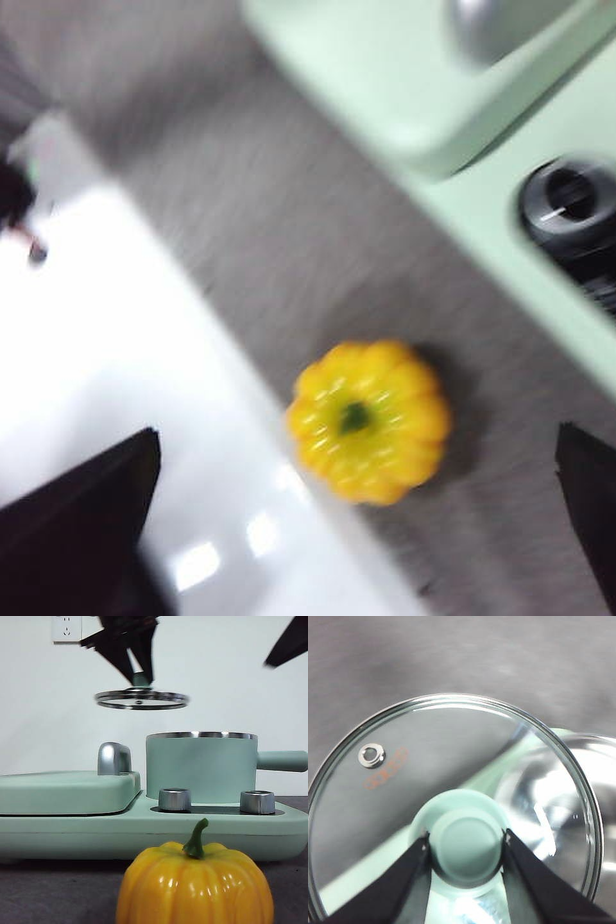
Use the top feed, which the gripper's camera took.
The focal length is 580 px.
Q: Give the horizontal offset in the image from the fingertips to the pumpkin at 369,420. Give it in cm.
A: I'd say 0.5 cm right.
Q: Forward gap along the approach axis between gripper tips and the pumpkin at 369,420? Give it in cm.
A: About 13.6 cm, forward only.
